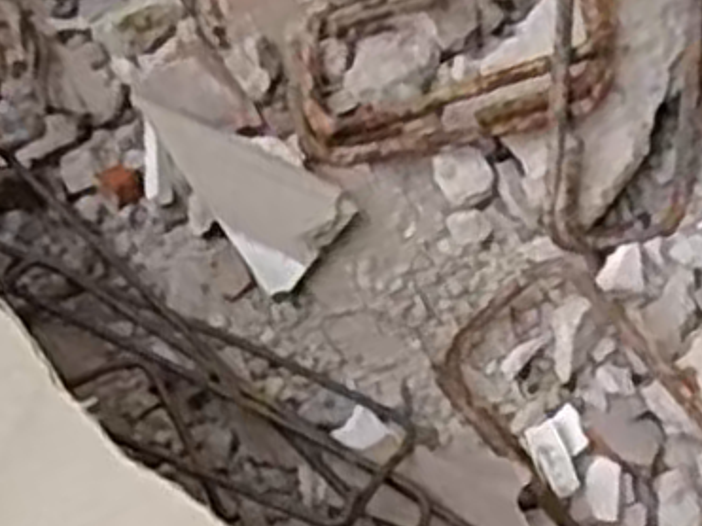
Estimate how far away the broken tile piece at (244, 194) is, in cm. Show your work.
Endpoints: (134, 91), (292, 290)
Real span ≈ 11.7 cm
Span in the image = √((292 - 134)² + (290 - 91)²) = 254 px
Focal length ≈ 1340 px
Distance = focal length × real span / span in the image = 1340 × 11.7 / 254 = 61.7 cm
